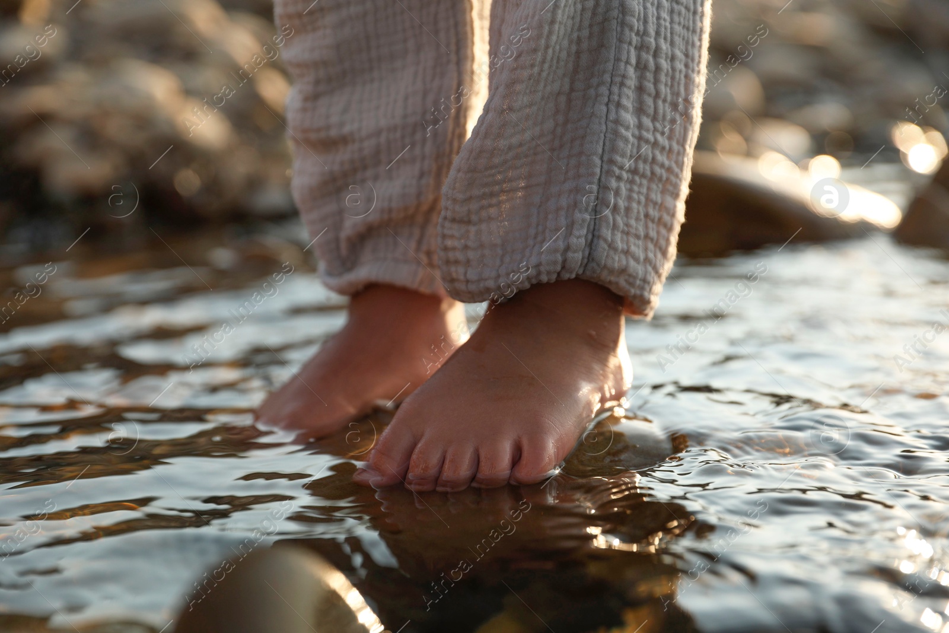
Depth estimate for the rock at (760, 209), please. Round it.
82 cm
